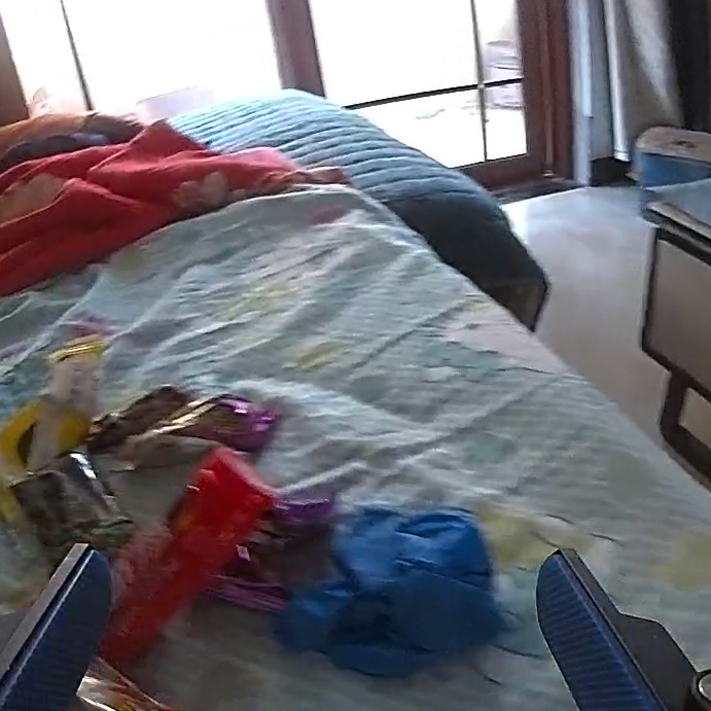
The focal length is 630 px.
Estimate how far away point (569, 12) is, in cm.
162.3
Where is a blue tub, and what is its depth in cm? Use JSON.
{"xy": [684, 155], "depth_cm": 145.6}
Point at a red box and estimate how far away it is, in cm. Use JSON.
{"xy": [194, 552], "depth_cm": 22.3}
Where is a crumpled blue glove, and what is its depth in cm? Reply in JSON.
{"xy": [391, 593], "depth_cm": 21.4}
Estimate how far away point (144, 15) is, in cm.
142.0
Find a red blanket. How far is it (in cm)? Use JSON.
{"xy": [40, 222], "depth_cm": 53.8}
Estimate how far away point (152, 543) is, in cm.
22.6
